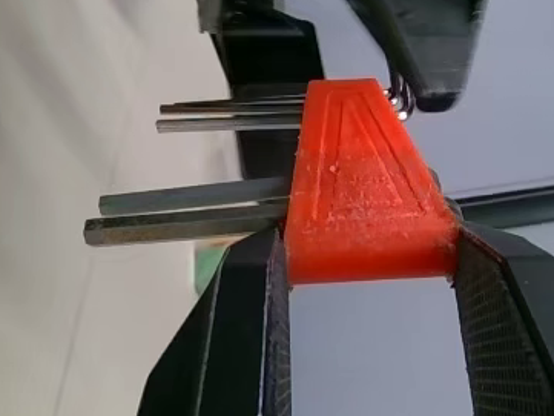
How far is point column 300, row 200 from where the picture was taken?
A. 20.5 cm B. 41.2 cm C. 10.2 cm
C. 10.2 cm
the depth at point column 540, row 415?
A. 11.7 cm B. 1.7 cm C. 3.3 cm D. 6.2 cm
D. 6.2 cm
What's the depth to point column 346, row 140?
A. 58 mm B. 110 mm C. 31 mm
B. 110 mm
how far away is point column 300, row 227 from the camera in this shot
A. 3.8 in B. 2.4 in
A. 3.8 in
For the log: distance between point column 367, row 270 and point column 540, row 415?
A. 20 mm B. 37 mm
B. 37 mm
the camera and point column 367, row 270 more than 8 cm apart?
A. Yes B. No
A. Yes
